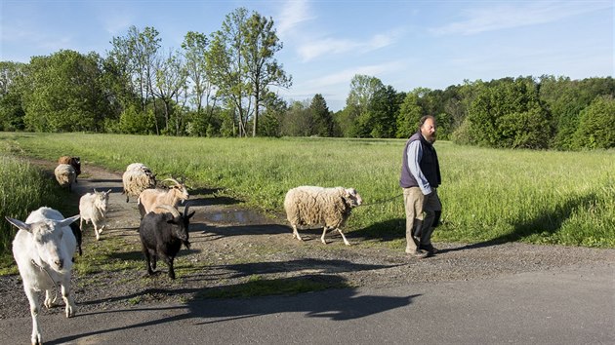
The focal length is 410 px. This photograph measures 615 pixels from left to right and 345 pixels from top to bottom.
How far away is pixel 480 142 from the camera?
178 feet

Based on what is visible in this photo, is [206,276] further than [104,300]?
Yes

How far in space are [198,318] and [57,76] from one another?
3336 inches

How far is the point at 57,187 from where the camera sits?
1550 cm

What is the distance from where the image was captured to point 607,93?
7738cm

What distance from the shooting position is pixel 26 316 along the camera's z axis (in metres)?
5.51

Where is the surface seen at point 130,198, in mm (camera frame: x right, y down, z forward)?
(-6836, 998, 15656)

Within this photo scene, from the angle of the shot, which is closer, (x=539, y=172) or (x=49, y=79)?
(x=539, y=172)

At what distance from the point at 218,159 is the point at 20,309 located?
2000cm

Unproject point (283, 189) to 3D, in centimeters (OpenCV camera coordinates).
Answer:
(-92, 66, 1564)

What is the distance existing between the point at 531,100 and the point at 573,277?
168 feet

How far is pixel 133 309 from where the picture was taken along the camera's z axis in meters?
5.76

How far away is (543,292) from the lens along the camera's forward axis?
20.2 ft

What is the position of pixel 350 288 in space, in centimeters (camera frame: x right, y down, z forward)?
(69, 186, 645)

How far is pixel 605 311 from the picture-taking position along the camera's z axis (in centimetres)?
542

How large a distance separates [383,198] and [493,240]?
4.32 metres

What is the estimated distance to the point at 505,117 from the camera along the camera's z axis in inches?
2016

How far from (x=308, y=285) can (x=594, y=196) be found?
8.83 metres

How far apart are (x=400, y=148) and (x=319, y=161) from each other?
20.5 metres

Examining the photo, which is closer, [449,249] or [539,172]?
[449,249]

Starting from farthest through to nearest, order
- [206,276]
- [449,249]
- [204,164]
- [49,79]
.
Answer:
1. [49,79]
2. [204,164]
3. [449,249]
4. [206,276]

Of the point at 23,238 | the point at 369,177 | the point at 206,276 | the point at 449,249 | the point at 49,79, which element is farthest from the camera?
the point at 49,79

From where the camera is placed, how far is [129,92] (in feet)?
257
